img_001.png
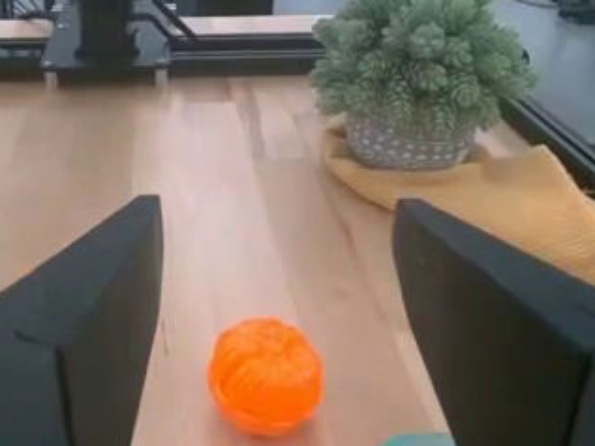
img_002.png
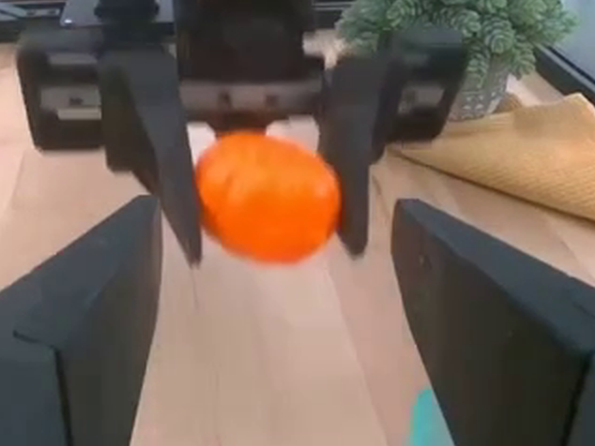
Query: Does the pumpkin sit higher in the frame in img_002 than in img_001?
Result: Yes
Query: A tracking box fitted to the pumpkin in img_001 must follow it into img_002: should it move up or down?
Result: Up
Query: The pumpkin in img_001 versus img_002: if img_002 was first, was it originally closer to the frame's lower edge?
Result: No
